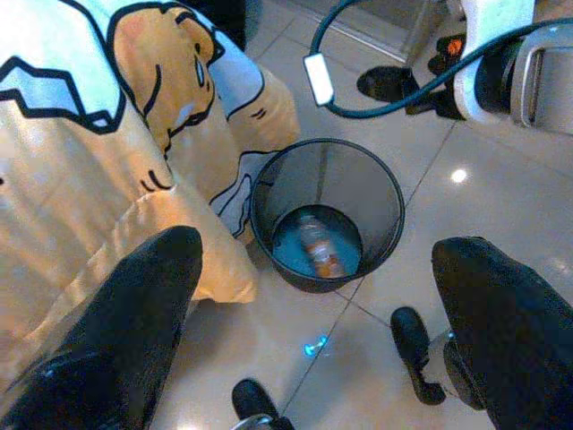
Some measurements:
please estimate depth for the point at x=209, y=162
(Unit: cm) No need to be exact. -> 44 centimetres.
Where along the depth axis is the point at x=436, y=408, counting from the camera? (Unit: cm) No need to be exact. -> Somewhere near 65 centimetres.
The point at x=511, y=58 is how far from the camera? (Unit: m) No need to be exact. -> That's 0.22 metres.
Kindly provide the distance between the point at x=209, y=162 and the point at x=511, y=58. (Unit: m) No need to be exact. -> Roughly 0.32 metres in a straight line.
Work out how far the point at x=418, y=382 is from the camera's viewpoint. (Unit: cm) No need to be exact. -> It's 64 centimetres away.
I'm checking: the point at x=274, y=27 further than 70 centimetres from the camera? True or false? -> true
